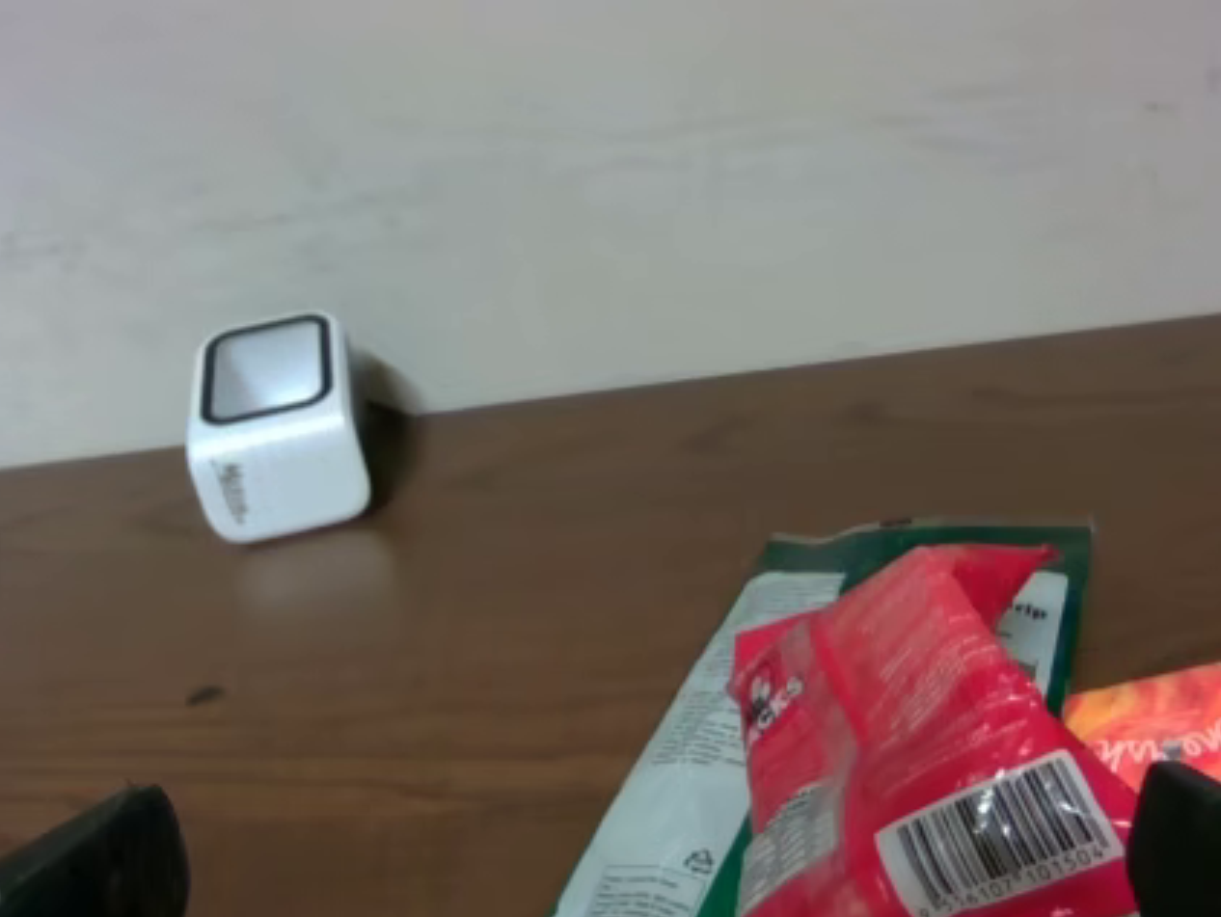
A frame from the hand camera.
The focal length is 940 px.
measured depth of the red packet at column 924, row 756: 20.0 centimeters
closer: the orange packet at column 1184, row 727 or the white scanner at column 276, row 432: the orange packet
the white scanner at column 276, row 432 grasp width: 9.1 centimeters
